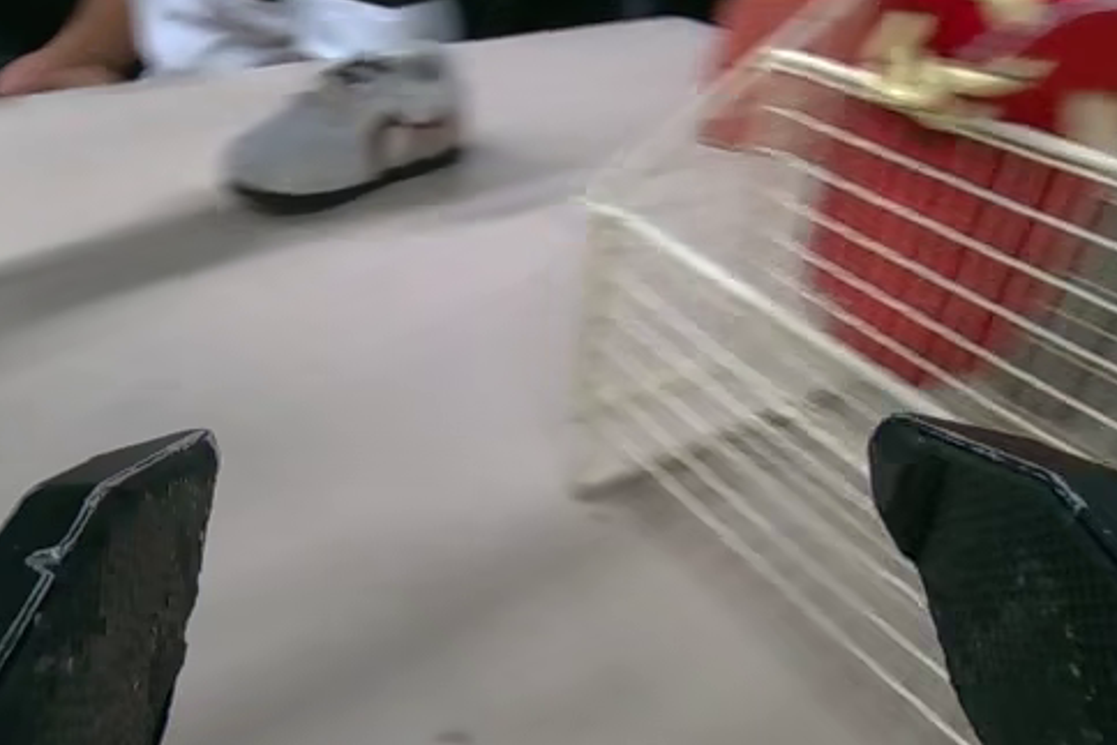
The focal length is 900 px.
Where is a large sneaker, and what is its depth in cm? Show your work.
Position in the image: (375, 123)
Endpoints: (229, 174), (458, 91)
Size in pixels = √((458 − 229)² + (174 − 91)²) = 244 px
Physical size ≈ 13.1 cm
Depth = focal length × physical size ÷ size in pixels = 900 × 13.1 ÷ 244 = 48.3 cm
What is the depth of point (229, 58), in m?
0.92
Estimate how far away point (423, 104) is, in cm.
48.3
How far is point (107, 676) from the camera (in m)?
0.07
